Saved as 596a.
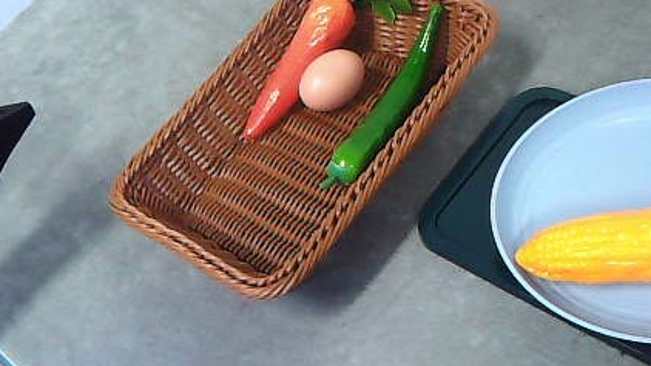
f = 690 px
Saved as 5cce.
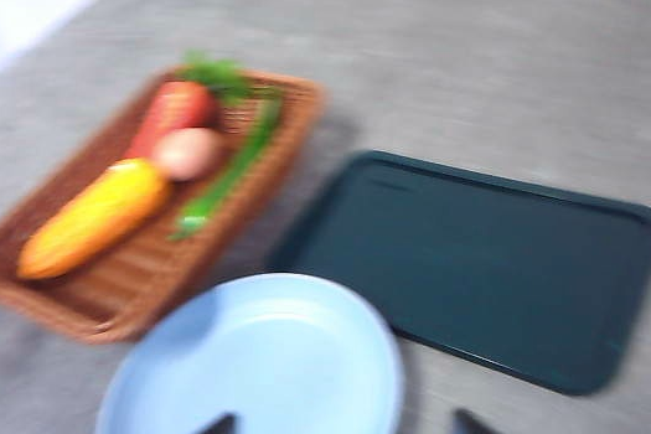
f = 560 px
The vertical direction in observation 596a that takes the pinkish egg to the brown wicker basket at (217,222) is down.
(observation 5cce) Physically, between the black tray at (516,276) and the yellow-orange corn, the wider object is the black tray.
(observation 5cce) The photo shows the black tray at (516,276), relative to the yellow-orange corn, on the right.
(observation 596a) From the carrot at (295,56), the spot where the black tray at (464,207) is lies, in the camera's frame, 123 mm to the right, 129 mm down and 63 mm back.
